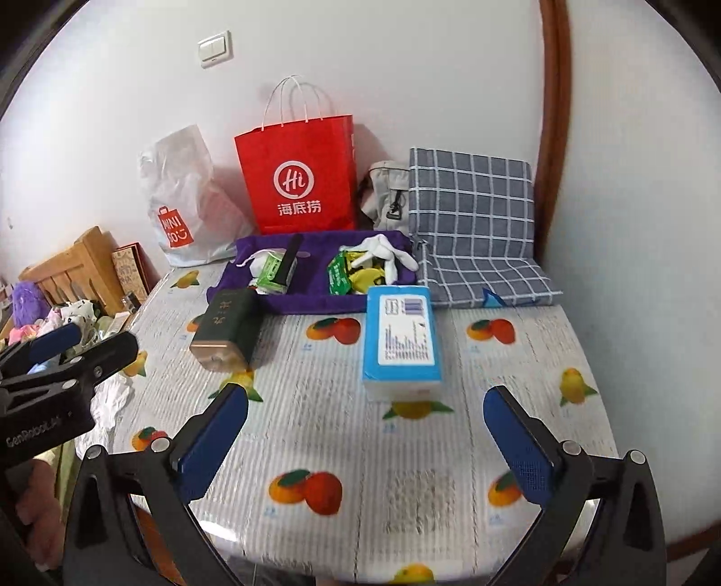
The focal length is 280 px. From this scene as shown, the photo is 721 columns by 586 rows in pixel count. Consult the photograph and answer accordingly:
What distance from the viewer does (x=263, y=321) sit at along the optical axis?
17.45 inches

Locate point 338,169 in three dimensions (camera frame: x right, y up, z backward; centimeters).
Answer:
(-5.6, 26.8, -49.5)

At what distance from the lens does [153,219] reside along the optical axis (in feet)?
1.607

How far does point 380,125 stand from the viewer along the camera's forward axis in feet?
1.746

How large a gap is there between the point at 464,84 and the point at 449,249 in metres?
0.400

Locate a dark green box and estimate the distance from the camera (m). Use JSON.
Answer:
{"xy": [228, 328], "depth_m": 0.348}

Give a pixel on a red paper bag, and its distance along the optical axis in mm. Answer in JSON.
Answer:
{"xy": [300, 175], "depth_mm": 500}

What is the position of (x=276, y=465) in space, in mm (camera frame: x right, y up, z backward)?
(-105, -185, -273)

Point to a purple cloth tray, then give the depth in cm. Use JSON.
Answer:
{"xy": [311, 301], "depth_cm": 42.7}

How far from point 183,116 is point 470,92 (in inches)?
27.79

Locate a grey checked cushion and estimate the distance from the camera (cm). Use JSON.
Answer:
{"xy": [473, 211], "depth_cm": 48.3}

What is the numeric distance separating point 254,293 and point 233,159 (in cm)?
41.7

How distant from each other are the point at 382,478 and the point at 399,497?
0.030 meters

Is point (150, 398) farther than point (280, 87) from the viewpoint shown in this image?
No

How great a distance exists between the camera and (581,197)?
454 millimetres

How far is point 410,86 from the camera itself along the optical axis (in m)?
0.463

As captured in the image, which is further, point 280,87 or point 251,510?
point 280,87

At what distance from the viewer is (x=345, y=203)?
0.546 meters

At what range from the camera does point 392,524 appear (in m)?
0.222

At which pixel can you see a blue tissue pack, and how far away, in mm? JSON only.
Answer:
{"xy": [403, 337], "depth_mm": 331}

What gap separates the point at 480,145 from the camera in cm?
54.8

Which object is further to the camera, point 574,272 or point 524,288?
point 574,272
